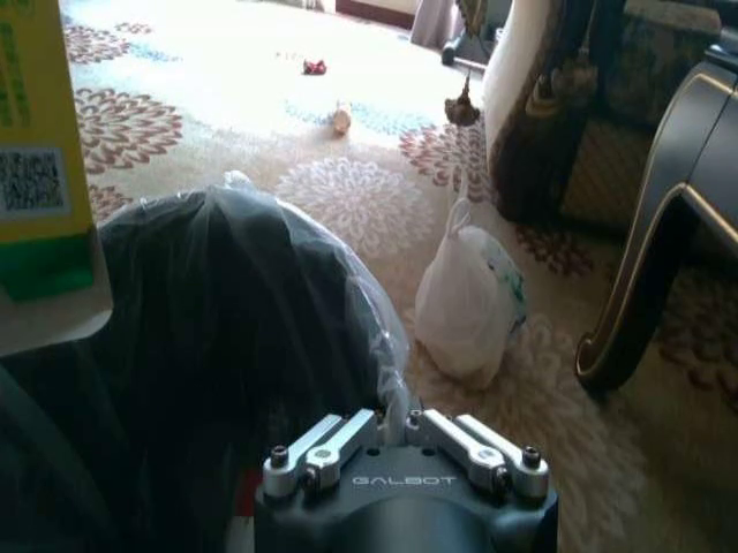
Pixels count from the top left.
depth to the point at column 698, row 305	931 mm.
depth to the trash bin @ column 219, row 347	232 mm.
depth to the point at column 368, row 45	2466 mm.
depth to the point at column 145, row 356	225 mm.
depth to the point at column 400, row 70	2124 mm.
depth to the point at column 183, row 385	233 mm.
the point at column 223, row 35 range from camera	2120 mm.
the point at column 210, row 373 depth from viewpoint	235 mm.
